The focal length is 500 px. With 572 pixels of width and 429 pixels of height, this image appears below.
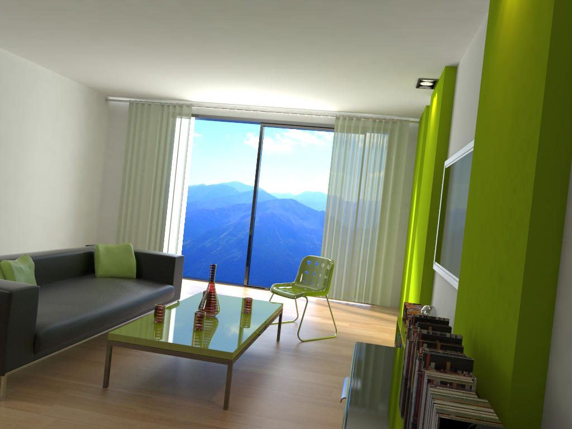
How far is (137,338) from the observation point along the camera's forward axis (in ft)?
10.0

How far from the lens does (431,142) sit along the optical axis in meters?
4.89

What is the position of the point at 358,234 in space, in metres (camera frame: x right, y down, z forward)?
(1.00, 0.27, 6.86)

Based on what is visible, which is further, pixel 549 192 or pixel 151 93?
pixel 151 93

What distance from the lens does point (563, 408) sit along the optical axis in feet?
4.63

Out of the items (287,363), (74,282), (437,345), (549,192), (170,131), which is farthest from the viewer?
(170,131)

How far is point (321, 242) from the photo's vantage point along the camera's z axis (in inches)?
524

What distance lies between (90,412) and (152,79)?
4.42 m

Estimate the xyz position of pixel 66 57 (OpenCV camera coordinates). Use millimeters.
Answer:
(-2442, -1745, 5517)

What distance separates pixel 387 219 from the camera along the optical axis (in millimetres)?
6787

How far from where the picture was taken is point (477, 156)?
2.51 meters

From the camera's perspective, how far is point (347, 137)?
6.91 metres

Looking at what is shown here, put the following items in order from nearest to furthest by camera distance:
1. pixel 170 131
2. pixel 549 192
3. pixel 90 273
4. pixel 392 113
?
pixel 549 192 < pixel 90 273 < pixel 392 113 < pixel 170 131

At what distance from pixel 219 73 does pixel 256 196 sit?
2.24 meters

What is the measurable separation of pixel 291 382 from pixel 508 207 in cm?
223

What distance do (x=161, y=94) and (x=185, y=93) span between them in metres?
0.47

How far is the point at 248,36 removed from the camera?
4161mm

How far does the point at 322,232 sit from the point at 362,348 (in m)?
10.9

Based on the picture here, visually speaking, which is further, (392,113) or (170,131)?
(170,131)

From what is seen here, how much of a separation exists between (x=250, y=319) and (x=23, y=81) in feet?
13.6

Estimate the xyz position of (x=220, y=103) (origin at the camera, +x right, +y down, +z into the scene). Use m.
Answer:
(-0.96, -1.62, 7.22)

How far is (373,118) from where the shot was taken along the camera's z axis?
683cm
